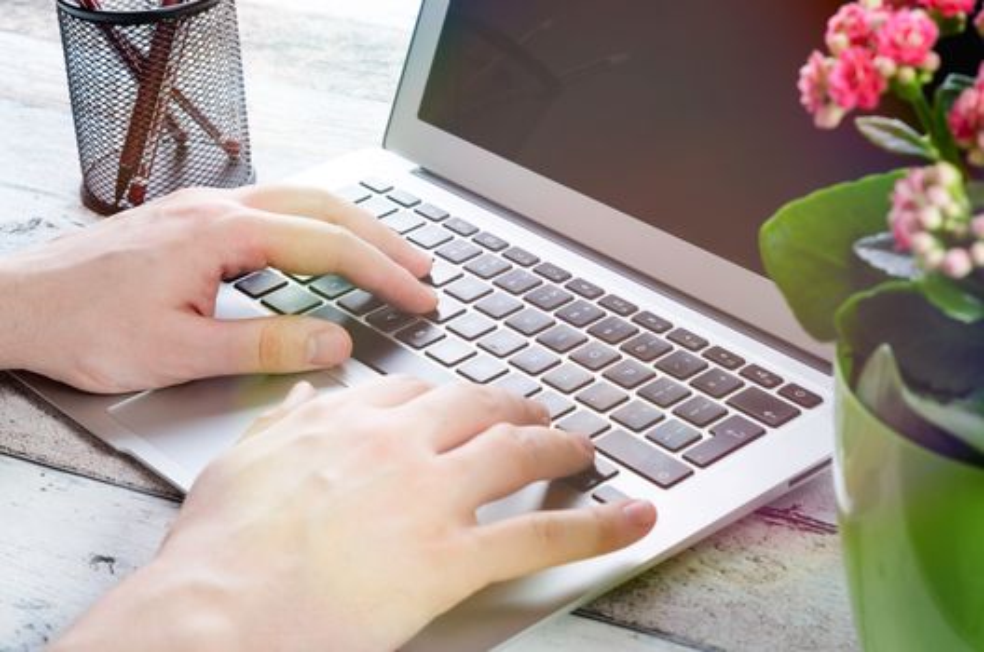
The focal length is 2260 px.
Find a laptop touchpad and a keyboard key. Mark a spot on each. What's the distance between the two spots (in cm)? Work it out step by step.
Laptop touchpad: at (205, 414), depth ≈ 87.1 cm
Keyboard key: at (382, 349), depth ≈ 90.6 cm
Difference in the image plane ≈ 7.1 cm
Depth difference = 90.6 - 87.1 = 3.5 cm
Distance = √(difference in the image plane² + depth difference²) = √(7.1² + 3.5²) = 7.9 cm
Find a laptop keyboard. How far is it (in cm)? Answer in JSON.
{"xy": [548, 347], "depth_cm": 89.9}
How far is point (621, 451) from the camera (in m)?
0.835
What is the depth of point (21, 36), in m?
1.200
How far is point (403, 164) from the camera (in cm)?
104.0
